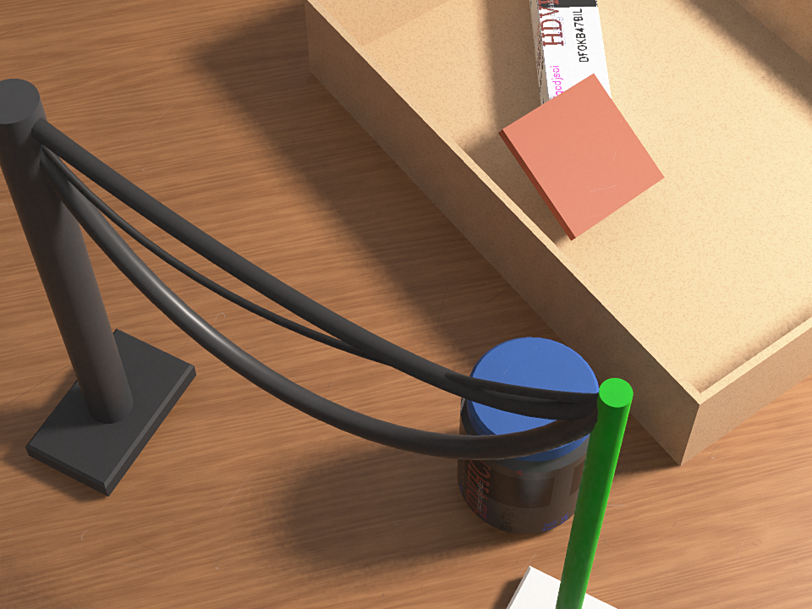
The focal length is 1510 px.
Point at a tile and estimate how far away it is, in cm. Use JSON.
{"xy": [581, 156], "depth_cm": 98.1}
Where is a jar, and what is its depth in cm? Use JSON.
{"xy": [533, 479], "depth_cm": 82.7}
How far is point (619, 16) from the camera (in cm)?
112.1
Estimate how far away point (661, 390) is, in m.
0.89
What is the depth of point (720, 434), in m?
0.92
